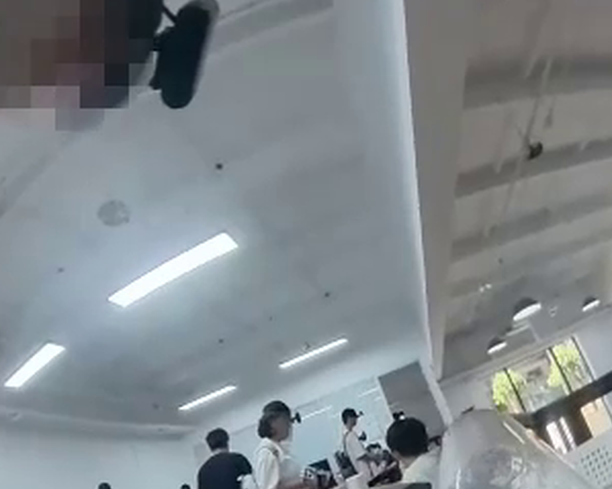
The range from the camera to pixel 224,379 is 585 cm.
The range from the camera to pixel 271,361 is 606 cm.
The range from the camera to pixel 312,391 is 533 cm.
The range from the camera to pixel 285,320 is 530 cm.
